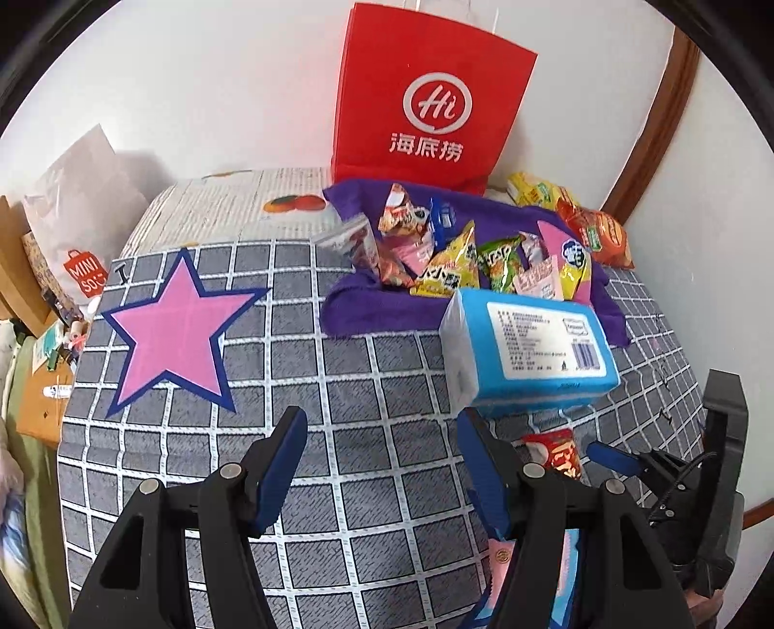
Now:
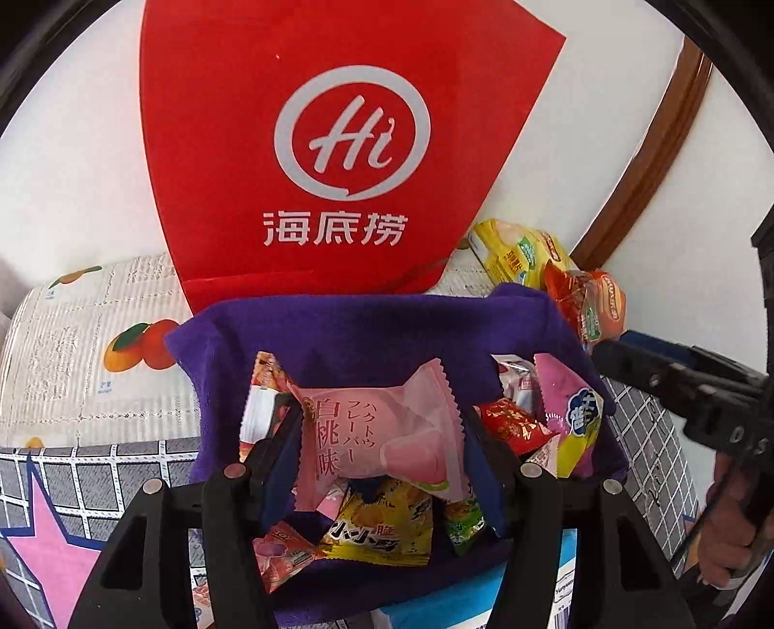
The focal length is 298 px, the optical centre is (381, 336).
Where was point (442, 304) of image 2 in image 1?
[484, 201]
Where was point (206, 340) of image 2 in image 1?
[351, 192]
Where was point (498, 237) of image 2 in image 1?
[524, 182]
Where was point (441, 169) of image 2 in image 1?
[479, 122]
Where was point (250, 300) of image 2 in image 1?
[376, 180]
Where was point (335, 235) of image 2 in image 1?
[426, 151]
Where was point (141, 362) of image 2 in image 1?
[295, 209]
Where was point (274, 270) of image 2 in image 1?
[390, 167]
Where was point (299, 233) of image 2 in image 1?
[408, 147]
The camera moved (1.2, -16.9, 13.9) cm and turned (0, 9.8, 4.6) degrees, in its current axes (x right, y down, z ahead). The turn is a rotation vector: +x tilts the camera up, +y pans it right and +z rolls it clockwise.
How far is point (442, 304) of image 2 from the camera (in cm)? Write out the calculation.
In image 1: (484, 201)
Lens distortion: too large to triangulate
Estimated depth ≈ 24.7 cm
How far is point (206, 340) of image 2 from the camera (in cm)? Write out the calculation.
In image 1: (351, 192)
Lens distortion: too large to triangulate
Estimated depth ≈ 16.9 cm
